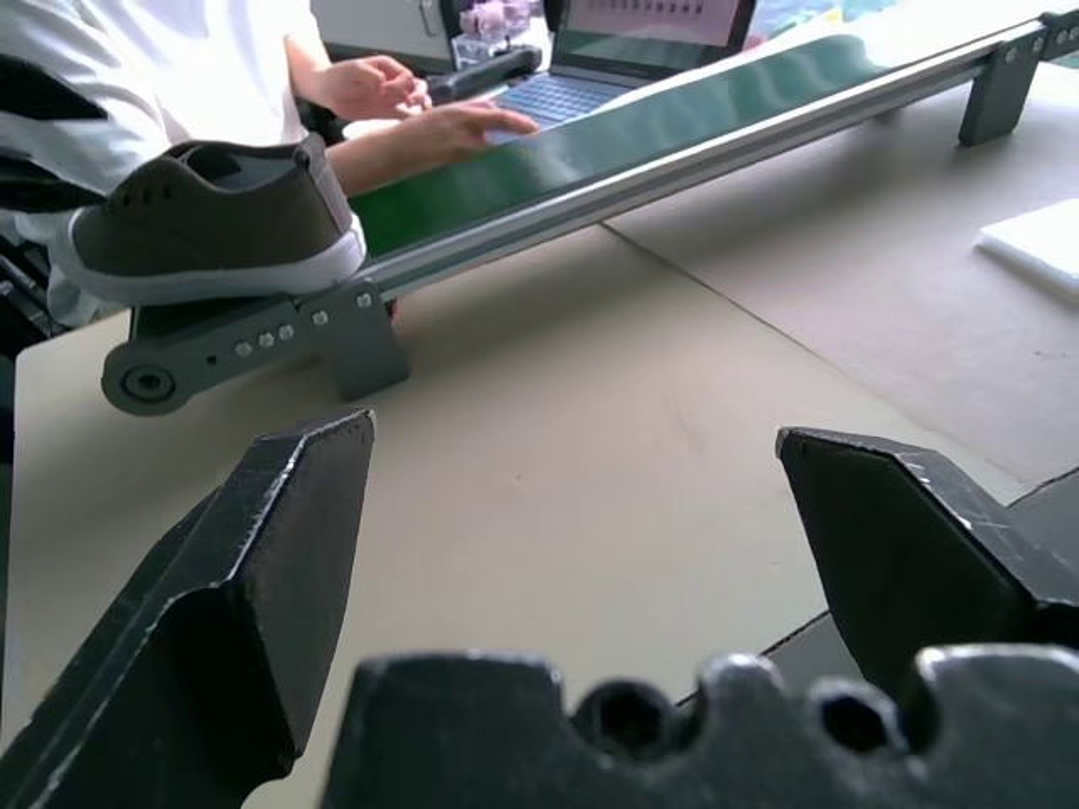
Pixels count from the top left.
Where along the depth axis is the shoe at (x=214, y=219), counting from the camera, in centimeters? 28.4 centimeters
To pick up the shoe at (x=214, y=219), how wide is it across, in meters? 0.069 meters
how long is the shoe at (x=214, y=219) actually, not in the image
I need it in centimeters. 12.6 centimeters
